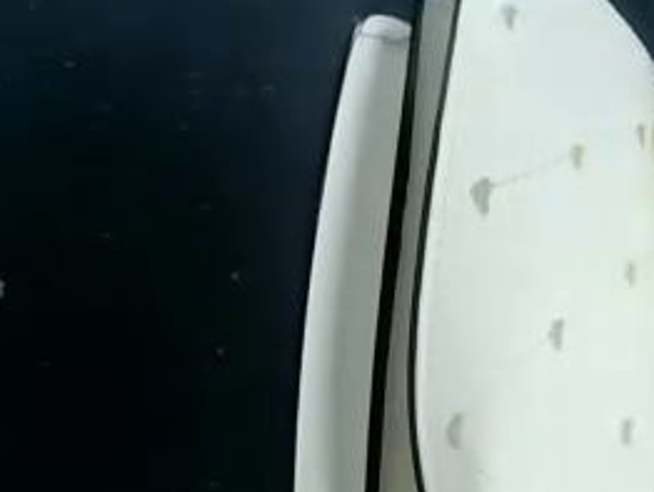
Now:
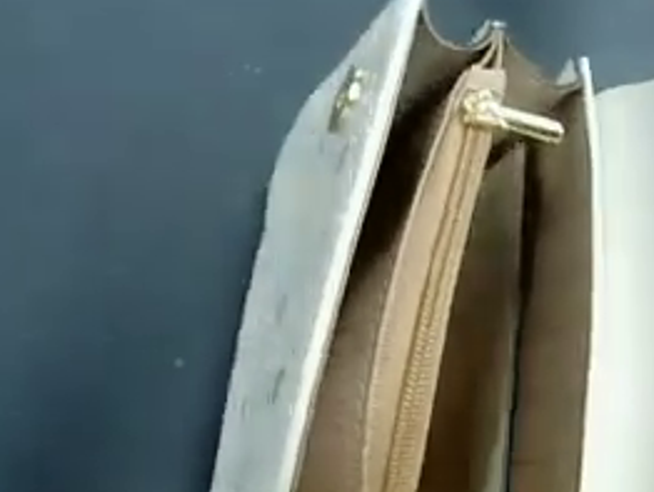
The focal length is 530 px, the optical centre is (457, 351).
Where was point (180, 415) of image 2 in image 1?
hidden
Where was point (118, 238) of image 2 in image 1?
[308, 195]
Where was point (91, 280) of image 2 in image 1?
[286, 260]
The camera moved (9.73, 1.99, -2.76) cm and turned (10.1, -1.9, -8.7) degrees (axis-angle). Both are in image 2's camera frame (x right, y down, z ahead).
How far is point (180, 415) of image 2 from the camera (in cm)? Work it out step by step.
In image 1: hidden, so can't triangulate
Estimated depth ≈ 17.6 cm
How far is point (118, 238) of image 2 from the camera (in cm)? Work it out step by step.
In image 1: (308, 195)
Lens distortion: too large to triangulate
Estimated depth ≈ 16.6 cm
